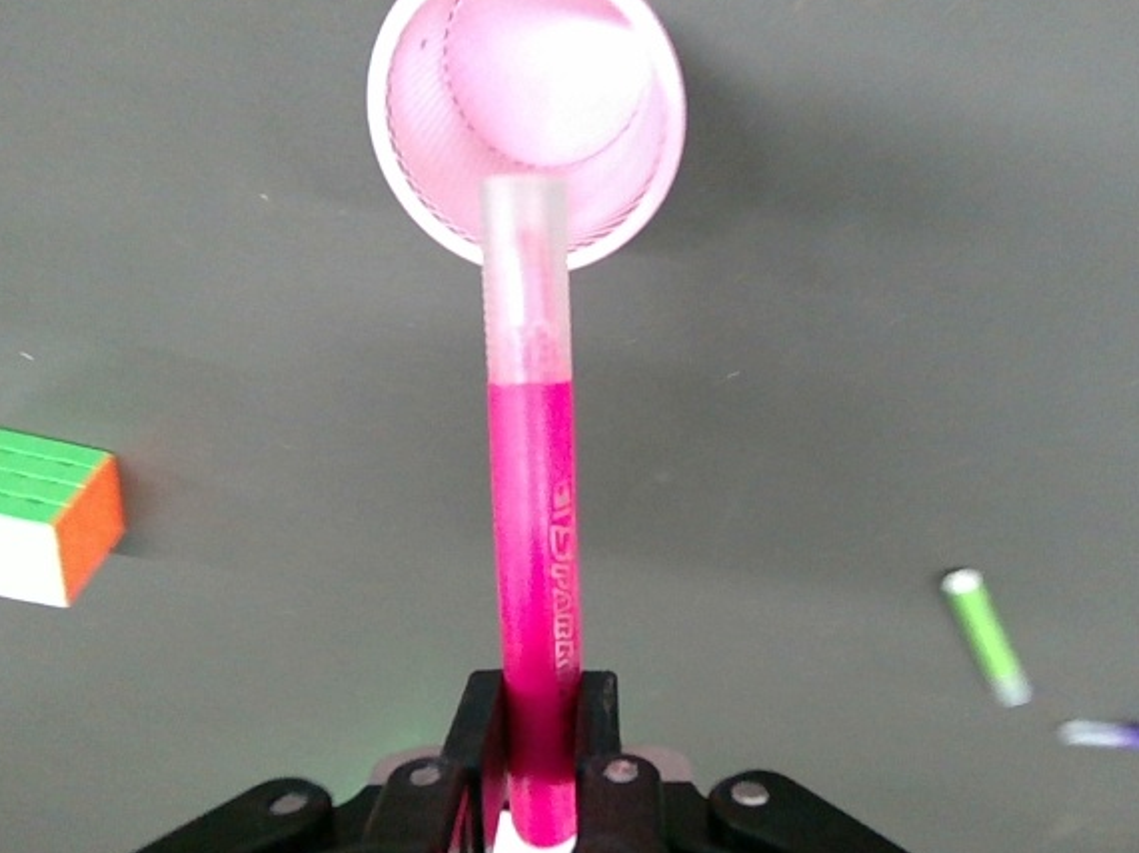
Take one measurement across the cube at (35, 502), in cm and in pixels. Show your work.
True size ≈ 8.3 cm
Edges: (18, 598), (47, 439)
Apparent size = √((47 - 18)² + (598 - 439)²) = 162 px
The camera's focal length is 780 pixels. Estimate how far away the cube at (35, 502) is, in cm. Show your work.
Depth = focal length × true size / apparent size = 780 × 8.3 / 162 = 40.0 cm
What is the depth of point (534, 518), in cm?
13.9
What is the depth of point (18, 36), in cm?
29.4
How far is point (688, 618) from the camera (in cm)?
48.2
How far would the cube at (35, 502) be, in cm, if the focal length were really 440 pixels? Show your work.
Depth = focal length × true size / apparent size = 440 × 8.3 / 162 = 22.5 cm
